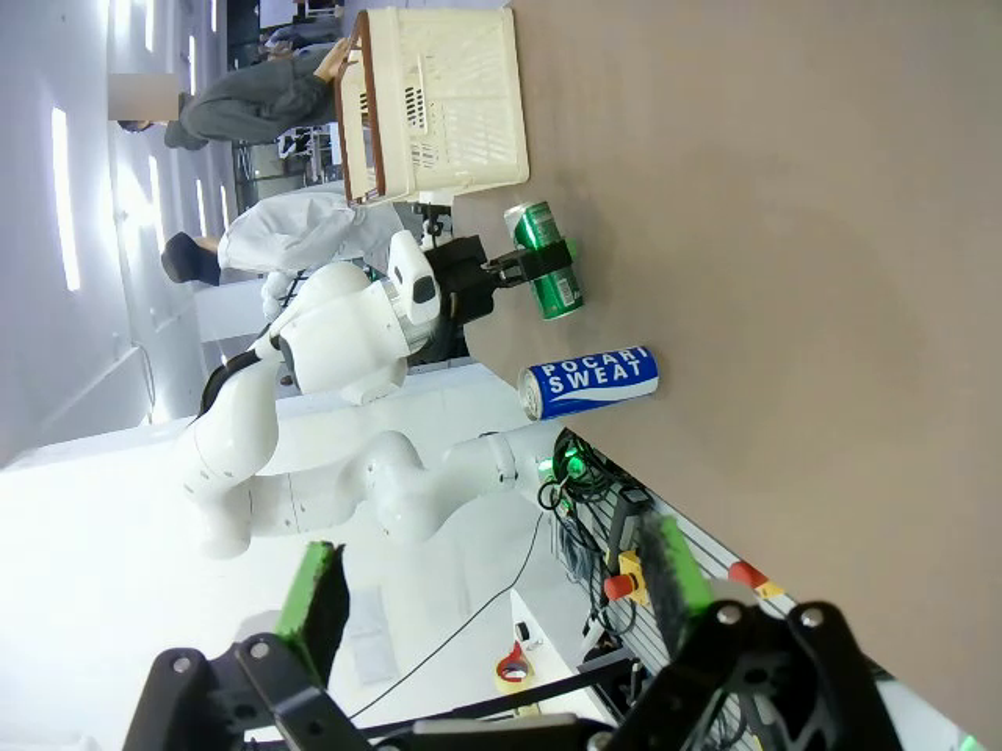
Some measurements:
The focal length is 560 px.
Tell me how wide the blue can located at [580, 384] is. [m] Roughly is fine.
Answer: It's about 0.05 m across.
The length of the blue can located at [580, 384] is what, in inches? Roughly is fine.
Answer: Probably 5 in.
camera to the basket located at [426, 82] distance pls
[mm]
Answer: About 626 mm.
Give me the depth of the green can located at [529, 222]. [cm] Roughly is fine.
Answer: Roughly 58 cm.
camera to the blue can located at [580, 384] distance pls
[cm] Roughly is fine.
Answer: Depth: 51 cm.
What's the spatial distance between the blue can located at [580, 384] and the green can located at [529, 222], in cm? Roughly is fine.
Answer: Around 19 cm, point to point.
